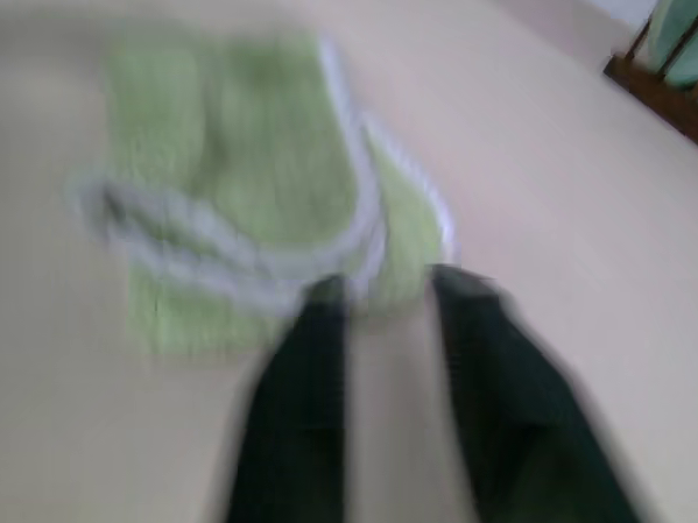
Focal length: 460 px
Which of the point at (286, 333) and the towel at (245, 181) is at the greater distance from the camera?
the towel at (245, 181)

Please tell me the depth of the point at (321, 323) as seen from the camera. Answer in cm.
7.7 cm

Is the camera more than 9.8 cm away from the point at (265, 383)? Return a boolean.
false

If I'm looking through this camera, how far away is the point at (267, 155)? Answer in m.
0.181 m

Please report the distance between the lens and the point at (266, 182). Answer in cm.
17.0 cm

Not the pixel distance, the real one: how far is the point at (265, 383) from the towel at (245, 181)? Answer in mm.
114 mm

